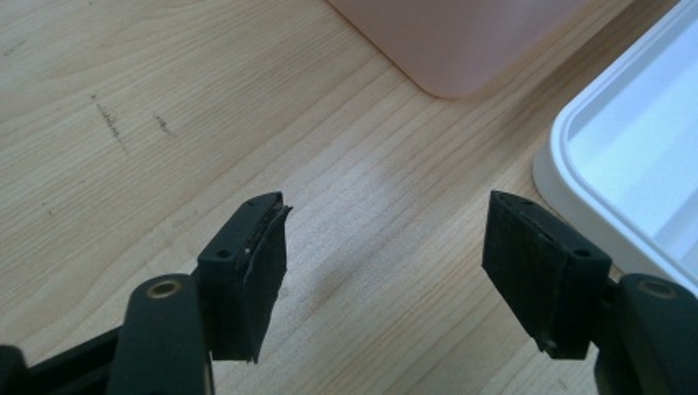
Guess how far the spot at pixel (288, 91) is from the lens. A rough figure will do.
7 in
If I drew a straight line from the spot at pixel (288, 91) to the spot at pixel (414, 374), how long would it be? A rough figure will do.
6 in
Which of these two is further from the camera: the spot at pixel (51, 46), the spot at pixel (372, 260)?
the spot at pixel (51, 46)
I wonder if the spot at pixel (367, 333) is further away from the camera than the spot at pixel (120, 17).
no
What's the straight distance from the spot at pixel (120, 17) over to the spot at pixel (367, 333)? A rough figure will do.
8 in
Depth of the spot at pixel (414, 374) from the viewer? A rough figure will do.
6 in
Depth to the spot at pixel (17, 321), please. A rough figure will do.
6 in
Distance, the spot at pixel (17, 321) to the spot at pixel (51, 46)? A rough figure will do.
6 in
